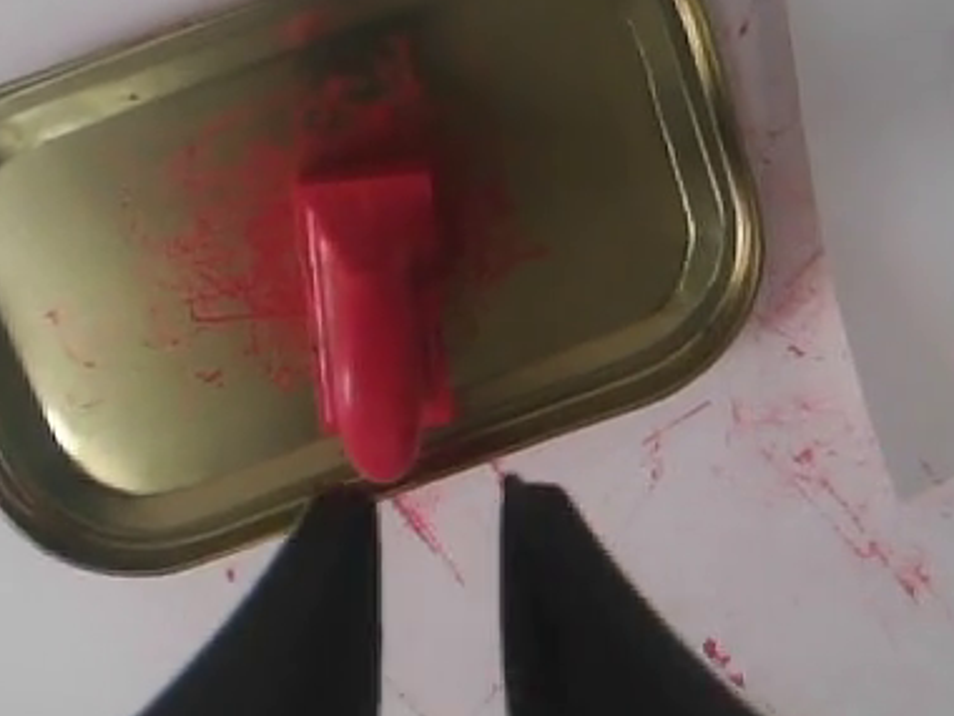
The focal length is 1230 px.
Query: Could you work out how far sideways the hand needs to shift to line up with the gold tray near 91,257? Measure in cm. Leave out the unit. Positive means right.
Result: -5.6
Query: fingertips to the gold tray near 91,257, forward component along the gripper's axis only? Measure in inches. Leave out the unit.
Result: 3.5
